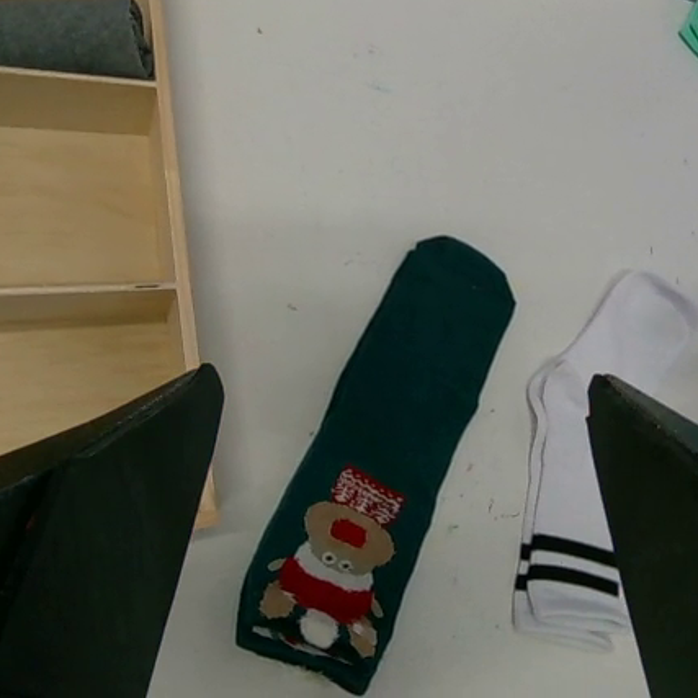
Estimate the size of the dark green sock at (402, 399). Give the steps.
Actual size ≈ 26.7 cm
Endpoints: (295, 662), (466, 246)
Size in the image = √((466 − 295)² + (662 − 246)²) = 450 px
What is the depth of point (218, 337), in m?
0.358
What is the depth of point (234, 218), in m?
0.383
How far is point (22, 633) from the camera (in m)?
0.078
